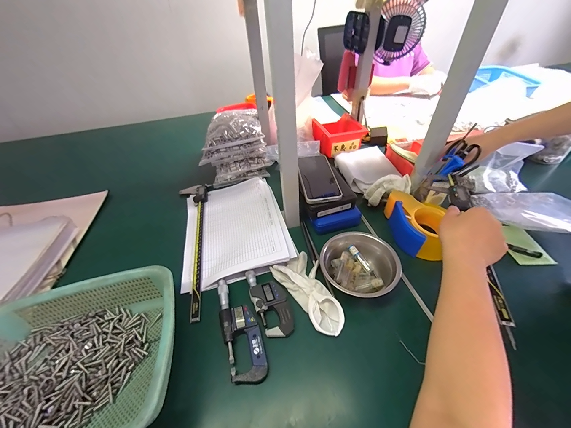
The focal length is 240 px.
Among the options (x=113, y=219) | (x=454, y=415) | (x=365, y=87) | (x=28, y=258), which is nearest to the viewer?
(x=454, y=415)

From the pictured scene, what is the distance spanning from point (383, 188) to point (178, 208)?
1.697 feet

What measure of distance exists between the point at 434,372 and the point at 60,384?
0.46 m

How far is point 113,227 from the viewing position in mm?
591

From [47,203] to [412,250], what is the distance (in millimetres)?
895

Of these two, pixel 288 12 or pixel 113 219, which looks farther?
pixel 113 219

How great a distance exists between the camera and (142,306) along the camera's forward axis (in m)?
0.41

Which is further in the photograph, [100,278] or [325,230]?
[325,230]

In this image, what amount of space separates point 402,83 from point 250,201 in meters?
0.85

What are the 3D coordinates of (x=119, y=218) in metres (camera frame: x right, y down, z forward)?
(-0.420, 0.012, 0.608)

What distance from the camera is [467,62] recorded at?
0.39 metres

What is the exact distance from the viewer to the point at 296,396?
2.446 ft

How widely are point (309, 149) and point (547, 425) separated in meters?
0.57

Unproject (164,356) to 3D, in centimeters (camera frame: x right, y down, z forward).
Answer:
(-14.5, 17.0, 28.7)

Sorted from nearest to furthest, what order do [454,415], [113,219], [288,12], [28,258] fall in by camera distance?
[454,415], [288,12], [28,258], [113,219]

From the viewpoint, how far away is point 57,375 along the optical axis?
0.33 metres

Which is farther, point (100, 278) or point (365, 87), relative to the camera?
point (365, 87)

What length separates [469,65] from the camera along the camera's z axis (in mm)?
393

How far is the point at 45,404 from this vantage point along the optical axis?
12.26 inches

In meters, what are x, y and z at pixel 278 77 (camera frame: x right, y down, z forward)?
(-0.010, -0.196, 0.344)

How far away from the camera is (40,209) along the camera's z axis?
619 millimetres

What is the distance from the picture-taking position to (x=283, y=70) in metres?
0.33

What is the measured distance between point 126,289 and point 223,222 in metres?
0.23
